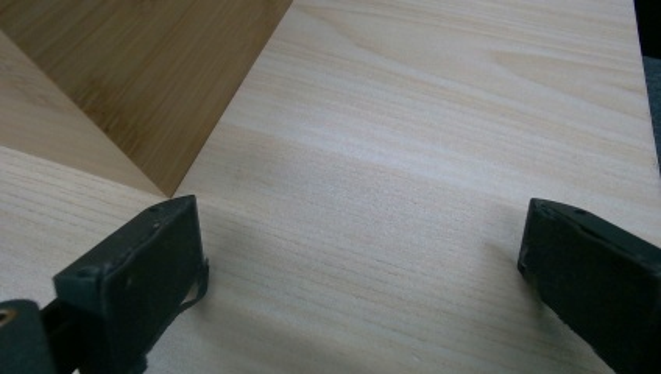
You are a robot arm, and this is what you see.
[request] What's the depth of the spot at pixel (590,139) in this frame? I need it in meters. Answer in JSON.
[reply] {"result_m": 0.119}
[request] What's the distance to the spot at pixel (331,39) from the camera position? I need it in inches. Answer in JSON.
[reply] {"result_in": 5.6}
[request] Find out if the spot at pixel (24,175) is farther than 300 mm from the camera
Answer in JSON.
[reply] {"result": false}
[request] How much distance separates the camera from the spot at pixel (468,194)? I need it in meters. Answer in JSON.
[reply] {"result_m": 0.109}
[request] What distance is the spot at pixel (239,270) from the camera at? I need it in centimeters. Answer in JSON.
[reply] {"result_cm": 9.7}
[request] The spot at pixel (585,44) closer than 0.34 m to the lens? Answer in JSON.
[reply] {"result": true}
